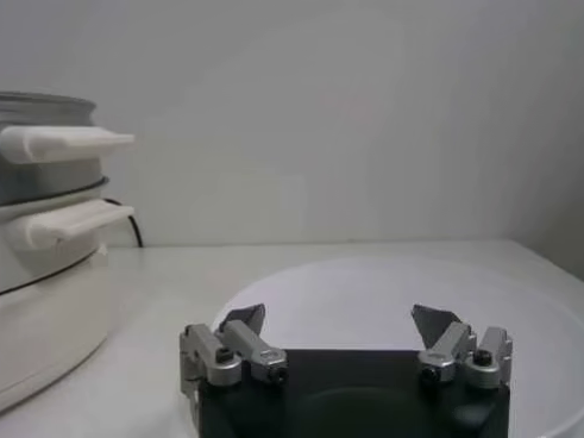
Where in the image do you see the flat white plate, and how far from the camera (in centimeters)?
(557, 344), 29.8 centimeters

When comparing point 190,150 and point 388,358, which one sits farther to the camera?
point 190,150

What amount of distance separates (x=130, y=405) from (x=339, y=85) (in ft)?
1.659

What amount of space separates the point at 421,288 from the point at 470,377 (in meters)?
0.304

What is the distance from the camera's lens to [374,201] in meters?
0.655

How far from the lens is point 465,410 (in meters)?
0.125

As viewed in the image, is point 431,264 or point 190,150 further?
point 190,150

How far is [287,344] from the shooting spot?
0.336 meters

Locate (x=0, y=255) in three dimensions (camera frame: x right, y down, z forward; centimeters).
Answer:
(-19.1, 2.4, 27.2)

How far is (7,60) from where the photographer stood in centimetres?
64.0

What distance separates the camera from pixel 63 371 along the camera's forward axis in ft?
1.040

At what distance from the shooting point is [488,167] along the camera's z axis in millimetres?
630

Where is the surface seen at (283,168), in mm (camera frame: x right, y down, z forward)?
(-12, -82, 649)

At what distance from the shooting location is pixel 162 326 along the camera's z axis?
0.405 metres

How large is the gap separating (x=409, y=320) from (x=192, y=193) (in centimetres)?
42.8

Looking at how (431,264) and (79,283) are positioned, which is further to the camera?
(431,264)

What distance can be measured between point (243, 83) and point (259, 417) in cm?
56.8

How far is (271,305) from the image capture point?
39.3 cm
